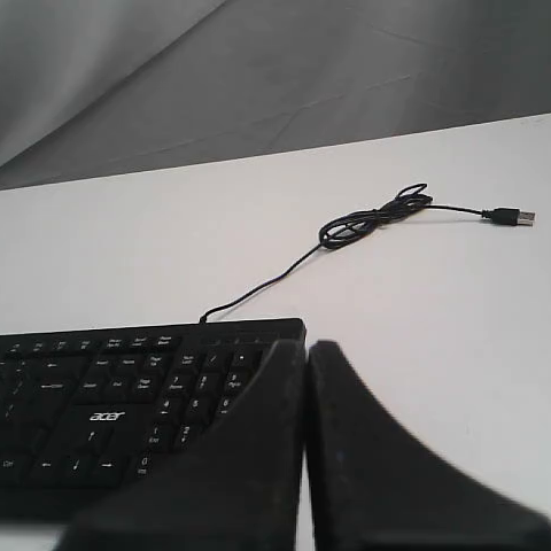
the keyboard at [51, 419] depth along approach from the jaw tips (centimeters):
19.7
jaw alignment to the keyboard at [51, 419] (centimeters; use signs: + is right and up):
[-15.3, -14.7]
